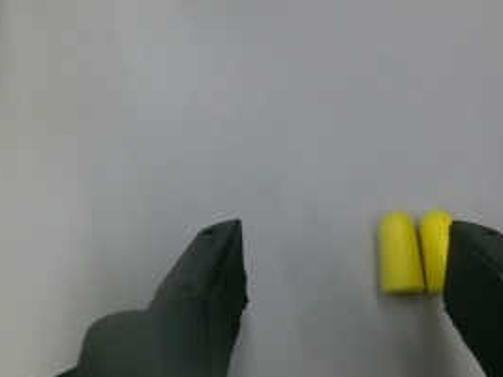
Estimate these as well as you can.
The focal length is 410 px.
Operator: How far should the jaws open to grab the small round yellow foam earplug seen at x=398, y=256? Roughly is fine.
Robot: The width of the small round yellow foam earplug seen at x=398, y=256 is 1 cm.
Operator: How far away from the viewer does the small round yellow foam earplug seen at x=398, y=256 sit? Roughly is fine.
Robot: The estimated depth of the small round yellow foam earplug seen at x=398, y=256 from the camera is 12 cm.
